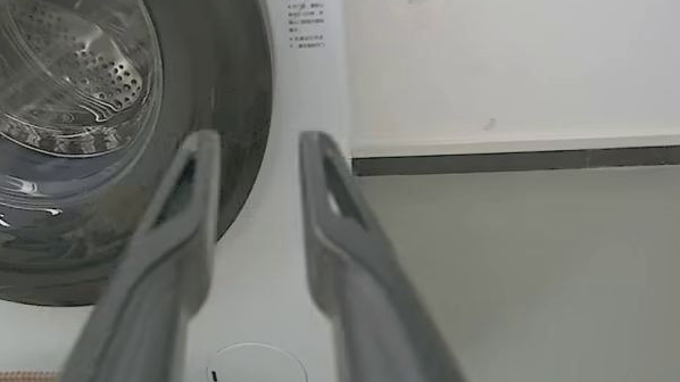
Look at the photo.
<question>How far into the scene is the surface at (x=448, y=92), counting from the camera?</question>
<answer>115.3 cm</answer>
<question>Estimate the camera's range to the surface at (x=285, y=86).</question>
<answer>48.1 cm</answer>
<question>Would the surface at (x=614, y=135) be farther from the viewpoint than the surface at (x=233, y=316)? Yes or no?</question>
<answer>Yes</answer>
<question>What distance separates the surface at (x=259, y=99) from the camera?</question>
<answer>43.4 cm</answer>
<question>Are the camera and the surface at (x=600, y=348) separated by more than 40 cm? Yes or no?</question>
<answer>Yes</answer>
<question>Estimate how far from the lens the surface at (x=663, y=201) is.</question>
<answer>111.1 cm</answer>
